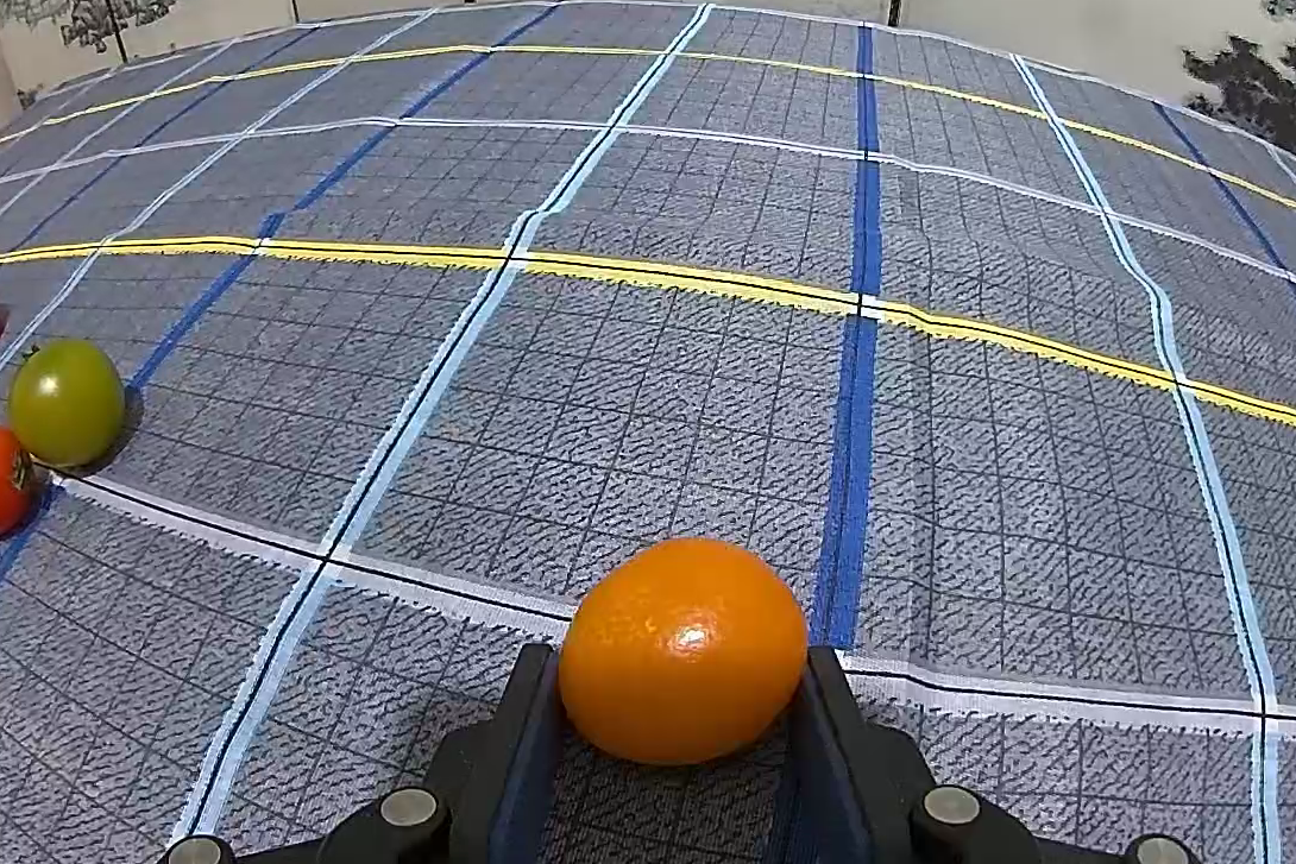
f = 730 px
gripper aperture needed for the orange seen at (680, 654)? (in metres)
Around 0.034 metres.
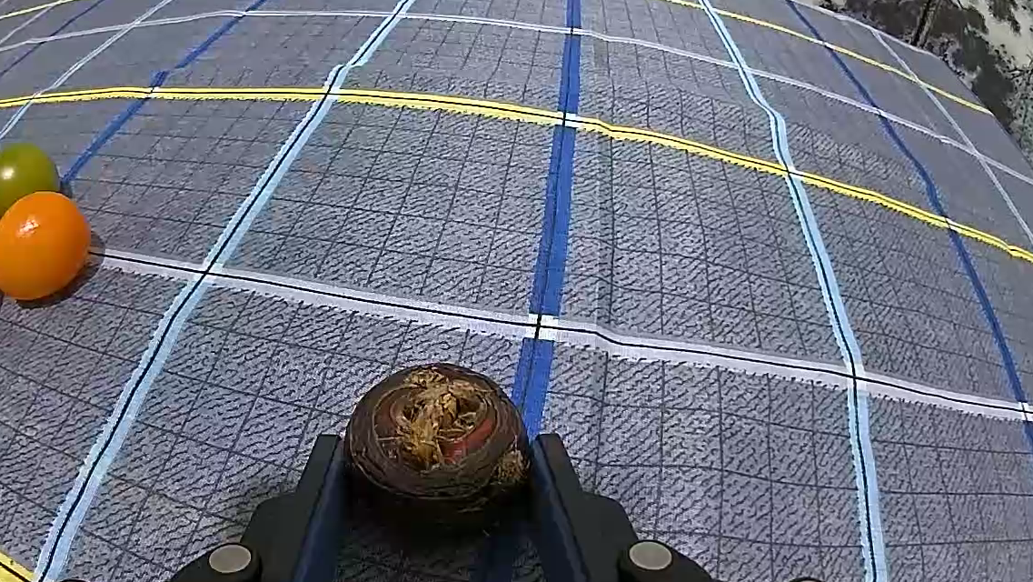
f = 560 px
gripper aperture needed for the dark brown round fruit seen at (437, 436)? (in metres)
Around 0.036 metres.
